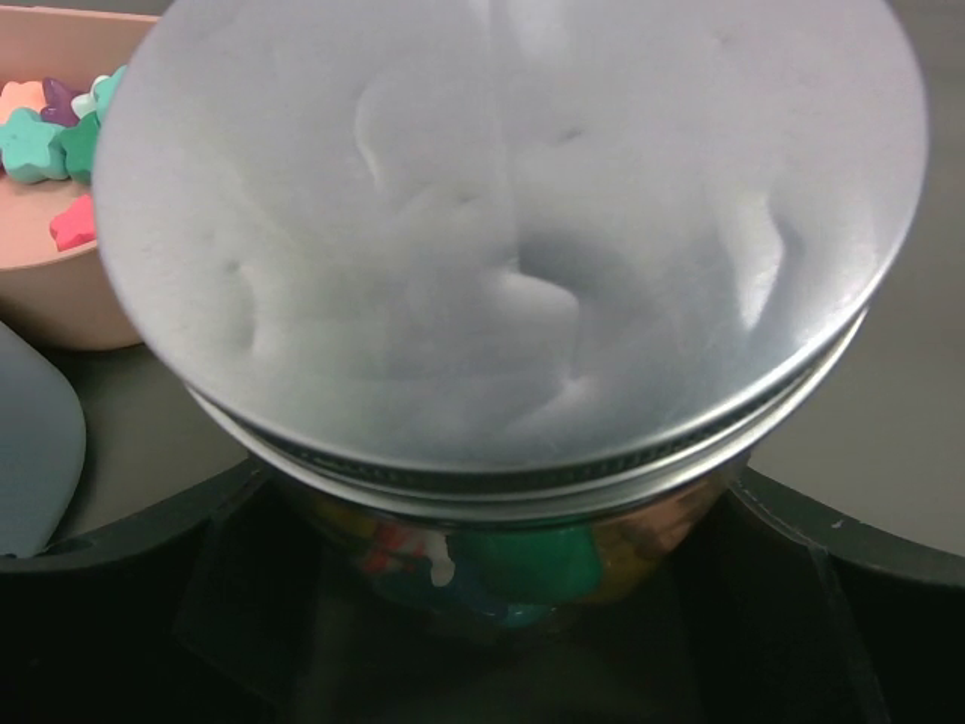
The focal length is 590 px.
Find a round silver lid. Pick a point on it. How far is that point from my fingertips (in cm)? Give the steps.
Where the fingertips would meet: at (493, 439), depth ≈ 14.9 cm
Round silver lid: at (427, 234), depth ≈ 6.3 cm
Ahead = object depth - fingertip depth = 6.3 - 14.9 = -8.6 cm
Right of the fingertips ≈ -0.8 cm
Down from the fingertips ≈ -3.3 cm
Straight-line distance = sqrt(ahead^2 + right^2 + down^2) = sqrt((-8.6)^2 + (-0.8)^2 + (-3.3)^2) = 9.2 cm
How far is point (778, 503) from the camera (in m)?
0.093
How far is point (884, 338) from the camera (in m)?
0.147
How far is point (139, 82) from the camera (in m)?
0.072
